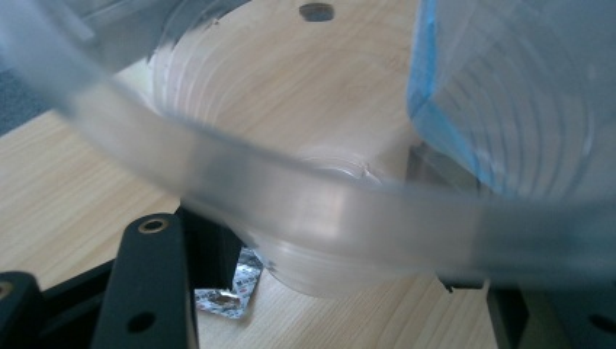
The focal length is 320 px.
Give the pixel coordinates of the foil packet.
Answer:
(234,293)

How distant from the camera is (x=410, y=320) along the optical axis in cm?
23.4

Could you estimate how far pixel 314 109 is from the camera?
33.6 cm

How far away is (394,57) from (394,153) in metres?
0.144

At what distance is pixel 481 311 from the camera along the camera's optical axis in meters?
0.240

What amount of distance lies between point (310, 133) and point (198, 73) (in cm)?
15.1

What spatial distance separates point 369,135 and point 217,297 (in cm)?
20.4

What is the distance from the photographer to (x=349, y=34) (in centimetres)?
40.5

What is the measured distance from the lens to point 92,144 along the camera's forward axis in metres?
0.302

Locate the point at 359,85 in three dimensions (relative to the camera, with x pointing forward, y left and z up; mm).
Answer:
(358, -59, 102)

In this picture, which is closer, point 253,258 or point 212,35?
point 253,258

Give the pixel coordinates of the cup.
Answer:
[313,218]

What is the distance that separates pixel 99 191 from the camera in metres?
0.278

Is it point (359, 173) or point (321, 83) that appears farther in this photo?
point (321, 83)

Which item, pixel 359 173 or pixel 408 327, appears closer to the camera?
pixel 408 327

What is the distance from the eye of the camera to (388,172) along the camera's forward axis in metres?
0.300

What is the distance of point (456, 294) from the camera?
0.807 ft

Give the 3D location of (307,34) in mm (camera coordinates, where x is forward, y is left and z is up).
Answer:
(401, 1, 179)

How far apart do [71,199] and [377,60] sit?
34.8cm
